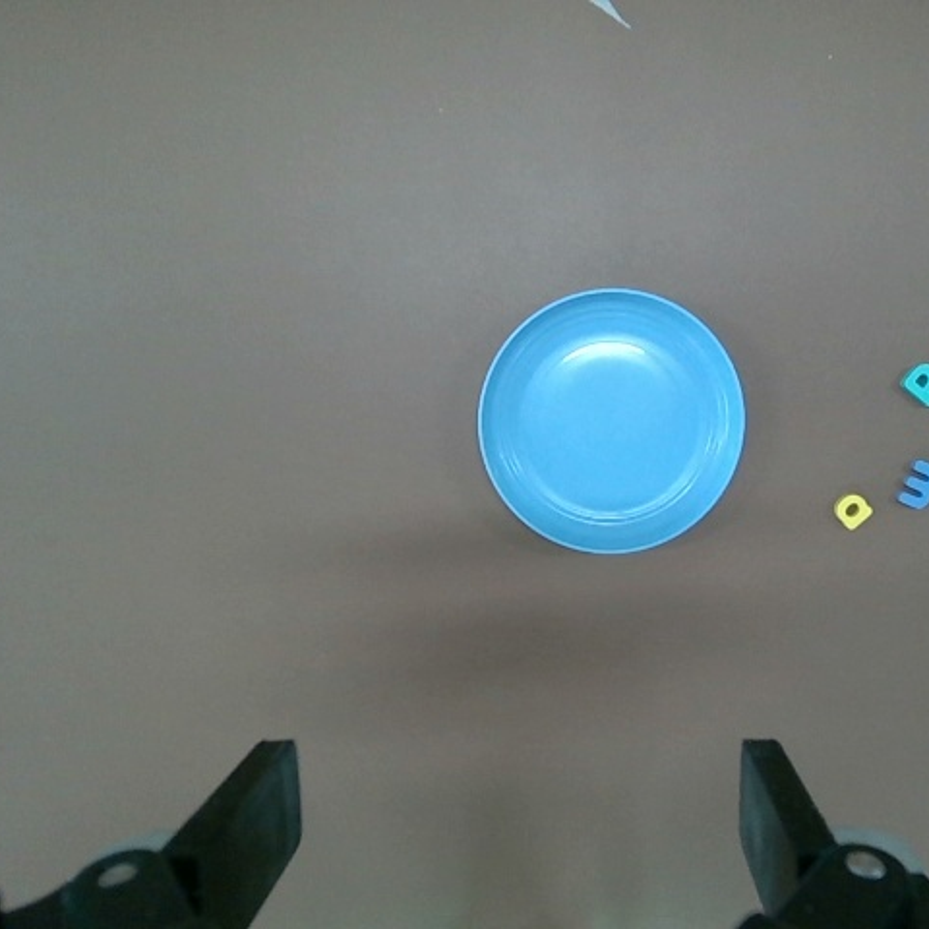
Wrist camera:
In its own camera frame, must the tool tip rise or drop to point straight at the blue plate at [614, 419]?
Up

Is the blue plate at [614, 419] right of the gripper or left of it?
Right

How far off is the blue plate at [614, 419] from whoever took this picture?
0.573 m

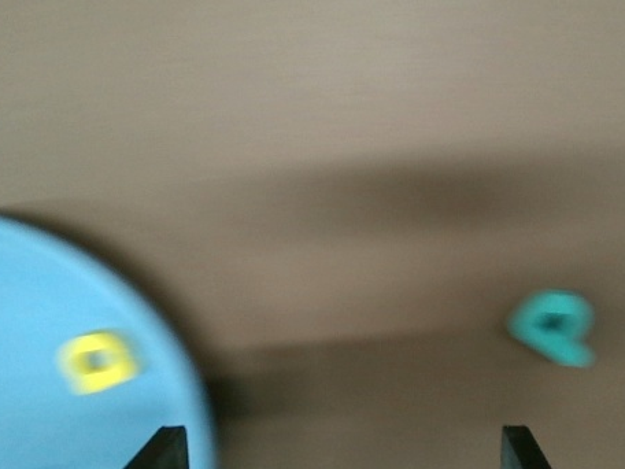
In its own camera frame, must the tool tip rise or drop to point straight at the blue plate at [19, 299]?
Up

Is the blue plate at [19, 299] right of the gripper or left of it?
Left

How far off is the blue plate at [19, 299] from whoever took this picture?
0.220 m

